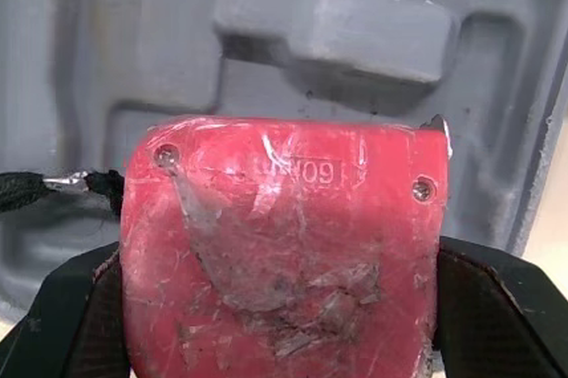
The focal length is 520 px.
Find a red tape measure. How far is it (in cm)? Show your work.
Pixel: (285, 276)
Opposite edges: (122, 283), (435, 286)
Apparent size = √((435 − 122)² + (286 − 283)²) = 313 px
Actual size ≈ 5.3 cm
Distance from the camera = focal length × actual size / apparent size = 520 × 5.3 / 313 = 8.8 cm
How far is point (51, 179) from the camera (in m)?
0.11
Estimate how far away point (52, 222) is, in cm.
11.6
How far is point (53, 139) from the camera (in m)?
0.11
